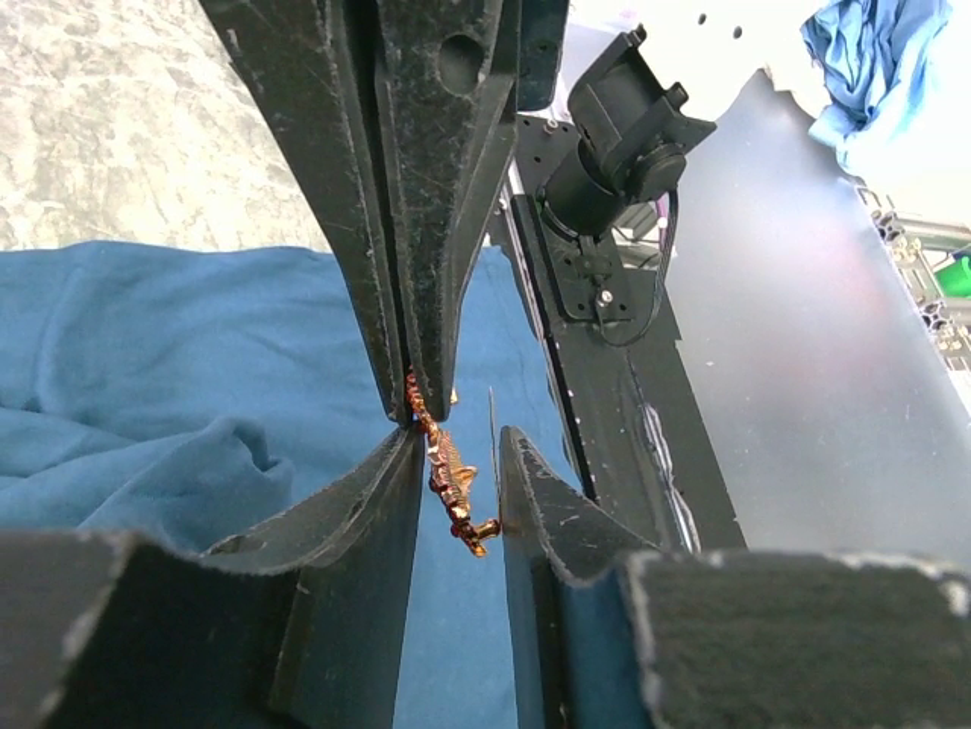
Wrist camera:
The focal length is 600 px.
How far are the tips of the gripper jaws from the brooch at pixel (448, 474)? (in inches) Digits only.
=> 1.0
